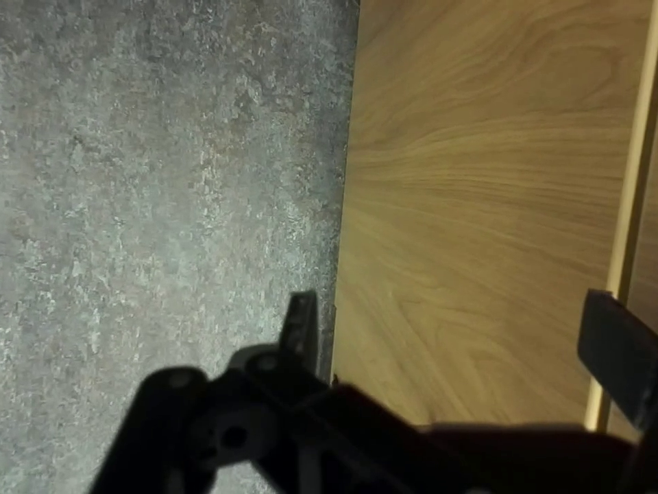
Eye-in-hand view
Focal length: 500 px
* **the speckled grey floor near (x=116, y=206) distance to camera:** 0.795 m
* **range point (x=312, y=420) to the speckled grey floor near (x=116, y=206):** 0.782 m
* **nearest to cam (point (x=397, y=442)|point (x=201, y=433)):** point (x=397, y=442)
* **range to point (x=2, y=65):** 0.746 m
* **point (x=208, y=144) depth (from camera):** 0.799 m
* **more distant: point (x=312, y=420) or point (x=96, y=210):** point (x=96, y=210)
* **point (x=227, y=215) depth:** 0.819 m
